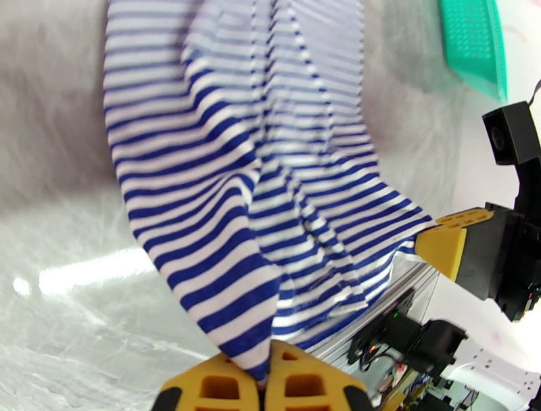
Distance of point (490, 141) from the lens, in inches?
6.2 inches
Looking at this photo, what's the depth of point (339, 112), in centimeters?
20.6 centimeters
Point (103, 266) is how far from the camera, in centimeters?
13.7 centimeters
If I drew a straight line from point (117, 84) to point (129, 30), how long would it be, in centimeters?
3.0 centimeters
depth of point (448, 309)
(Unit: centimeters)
60.1 centimeters
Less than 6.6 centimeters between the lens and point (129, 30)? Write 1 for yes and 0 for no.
0
